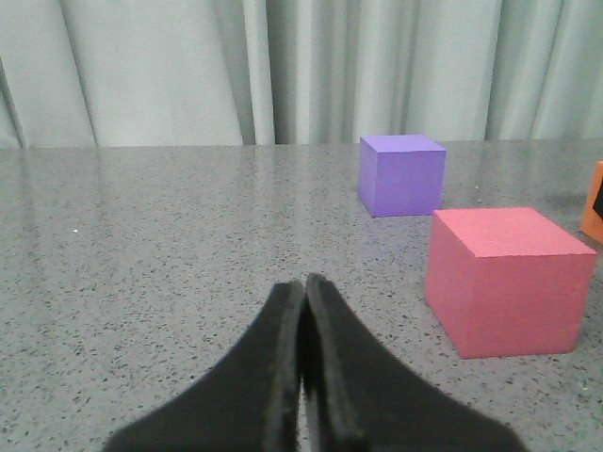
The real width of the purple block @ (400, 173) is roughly 8.0 cm.
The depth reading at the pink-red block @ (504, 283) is 22.3 cm.
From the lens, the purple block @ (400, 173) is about 39.6 cm away.
